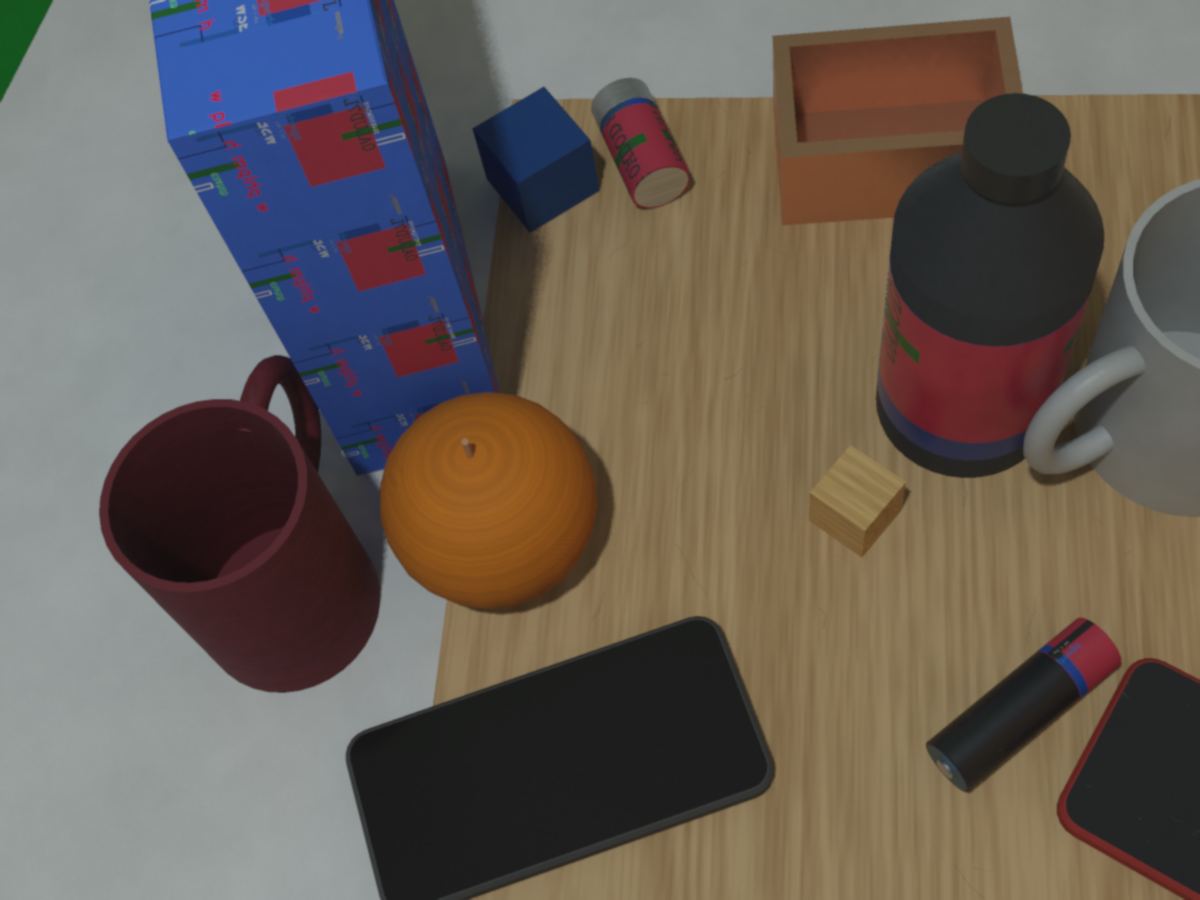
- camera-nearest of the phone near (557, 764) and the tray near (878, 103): The phone
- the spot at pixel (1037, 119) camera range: 45 cm
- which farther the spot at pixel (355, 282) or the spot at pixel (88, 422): The spot at pixel (88, 422)
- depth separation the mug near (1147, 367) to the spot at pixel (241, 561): 9 cm
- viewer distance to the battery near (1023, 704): 52 cm
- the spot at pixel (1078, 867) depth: 51 cm
